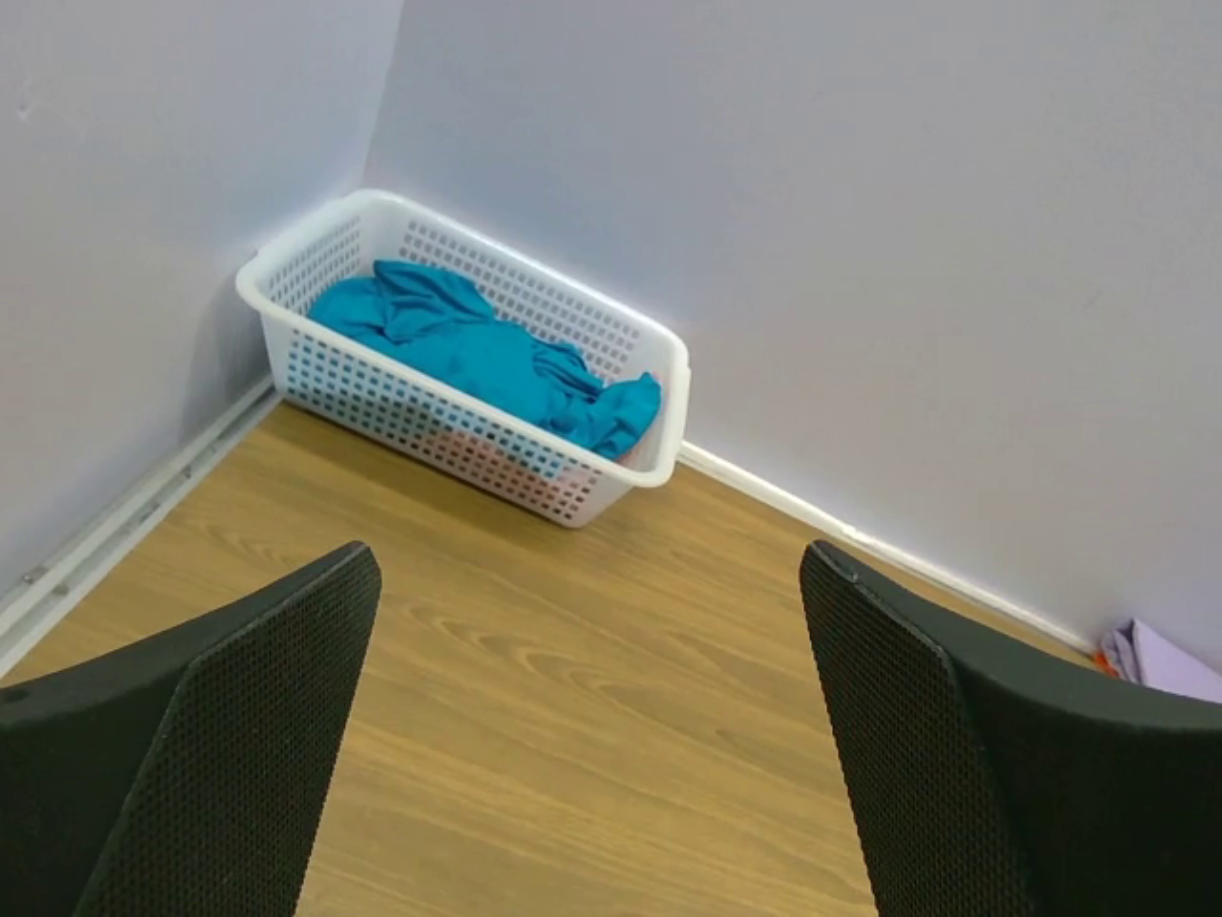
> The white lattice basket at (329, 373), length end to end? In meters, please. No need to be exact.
0.35
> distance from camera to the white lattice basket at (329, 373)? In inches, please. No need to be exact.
22
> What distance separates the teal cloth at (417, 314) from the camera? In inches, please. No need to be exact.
27
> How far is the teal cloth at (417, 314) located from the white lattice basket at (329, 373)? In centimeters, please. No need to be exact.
15
